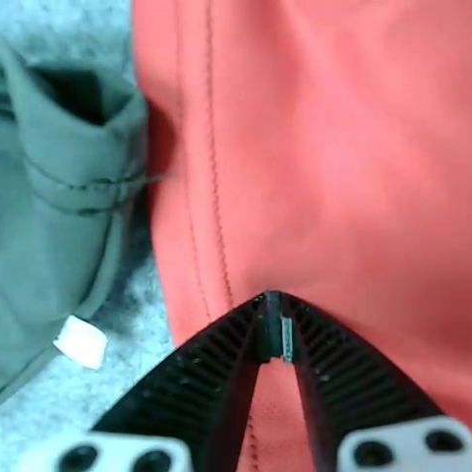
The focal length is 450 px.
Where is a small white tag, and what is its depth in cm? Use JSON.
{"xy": [82, 341], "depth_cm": 11.7}
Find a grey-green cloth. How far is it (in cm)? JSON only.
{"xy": [65, 188], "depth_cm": 8.2}
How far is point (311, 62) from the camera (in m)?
0.103
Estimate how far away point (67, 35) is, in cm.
10.7
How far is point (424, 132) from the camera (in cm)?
10.6
